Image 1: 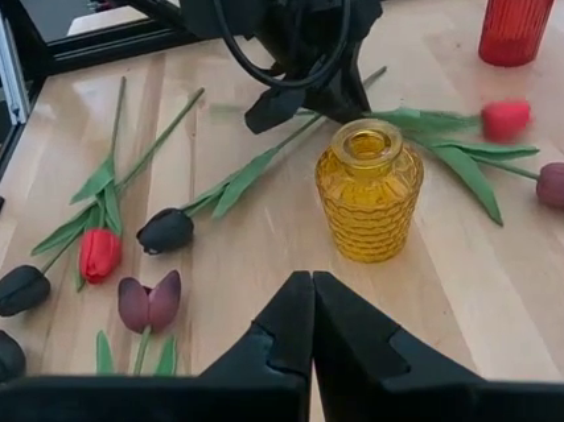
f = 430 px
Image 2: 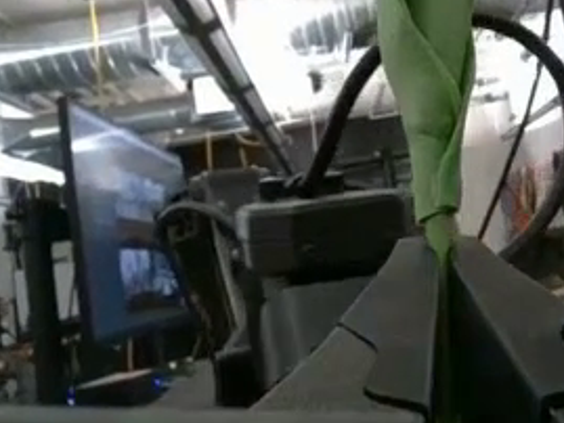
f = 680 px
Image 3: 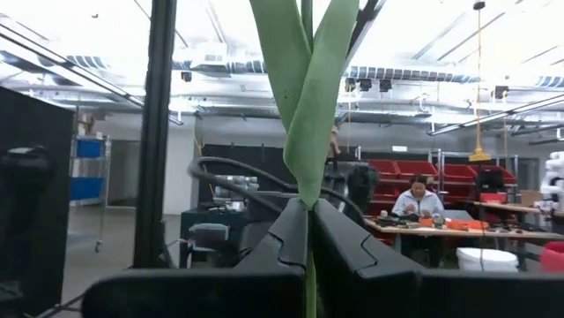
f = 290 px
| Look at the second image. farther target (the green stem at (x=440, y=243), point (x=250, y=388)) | point (x=250, y=388) |
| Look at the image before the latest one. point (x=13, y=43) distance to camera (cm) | 435.4 |
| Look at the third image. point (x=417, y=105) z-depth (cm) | 459.6 |
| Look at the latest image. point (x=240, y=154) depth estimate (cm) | 464.6 |
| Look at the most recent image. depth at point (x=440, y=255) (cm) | 301.1 |
